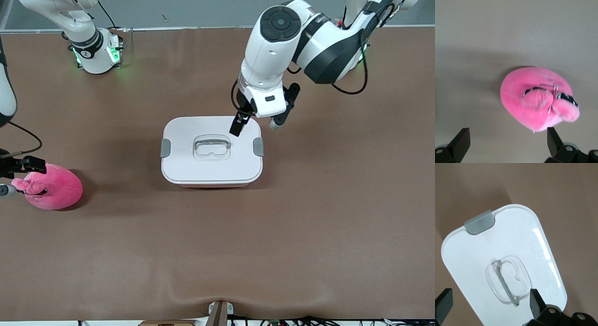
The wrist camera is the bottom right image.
With the gripper as reference, the lid located at <471, 258> sits to the left.
In the pointing direction, the distance still to close between the jaws and the lid located at <471, 258> is 5.4 inches.
For the arm to point straight at the lid located at <471, 258>, its up/down shift in the gripper's own frame is 0.8 inches up.
